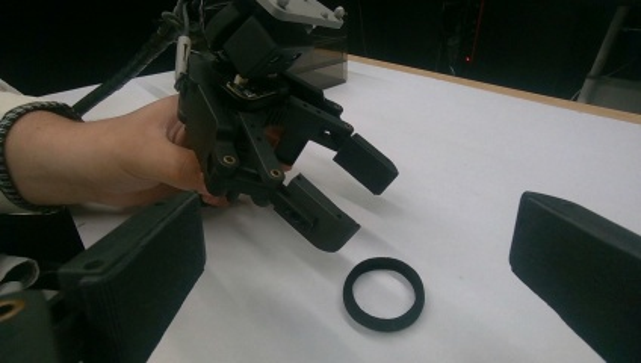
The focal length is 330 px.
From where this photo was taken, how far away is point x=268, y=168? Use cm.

Roughly 15.8 centimeters.

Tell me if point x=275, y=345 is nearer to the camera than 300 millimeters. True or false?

True.

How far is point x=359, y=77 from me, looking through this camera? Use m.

Roughly 0.548 meters.

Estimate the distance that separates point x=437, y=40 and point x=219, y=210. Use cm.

Roughly 209.7 centimeters.

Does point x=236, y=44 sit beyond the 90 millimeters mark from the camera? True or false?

True.

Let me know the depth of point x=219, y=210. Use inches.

Roughly 10.2 inches.

